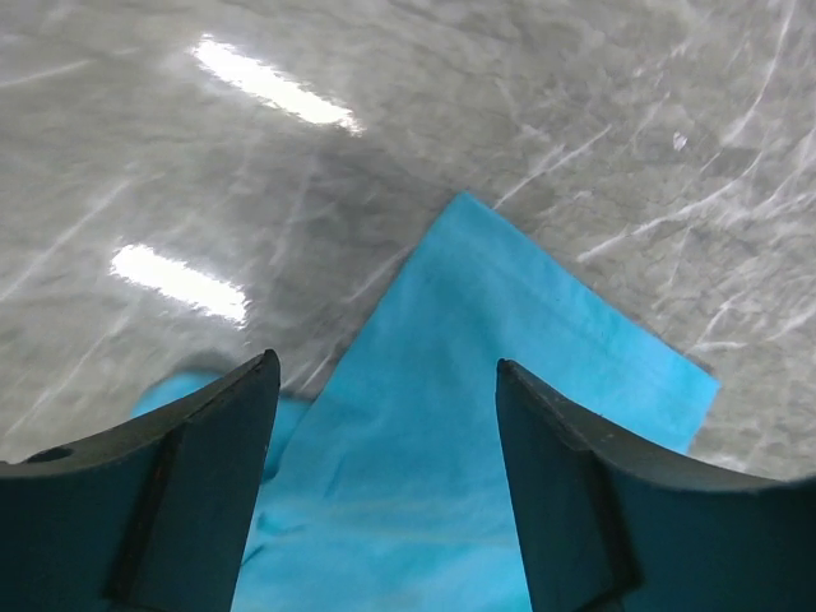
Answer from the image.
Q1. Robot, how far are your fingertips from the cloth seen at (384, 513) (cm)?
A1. 10.6 cm

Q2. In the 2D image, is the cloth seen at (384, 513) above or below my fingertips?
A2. below

